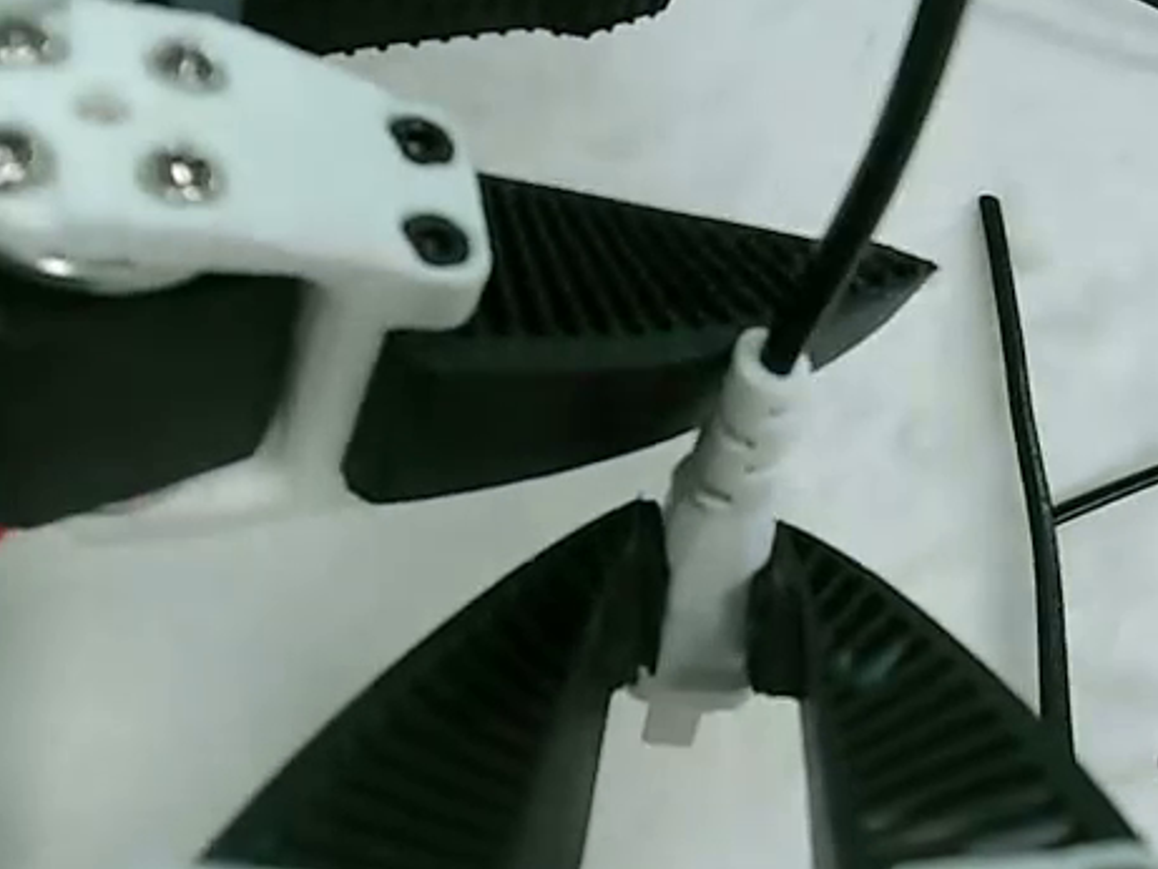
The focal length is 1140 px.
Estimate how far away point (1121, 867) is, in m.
0.078
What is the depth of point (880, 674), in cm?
10.3
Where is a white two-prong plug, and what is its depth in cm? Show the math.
Pixel: (719, 491)
Endpoints: (665, 526), (771, 548)
Size in pixels = √((771 - 665)² + (548 - 526)²) = 108 px
Actual size ≈ 1.2 cm
Distance = focal length × actual size / size in pixels = 1140 × 1.2 / 108 = 12.7 cm
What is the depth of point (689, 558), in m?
0.126
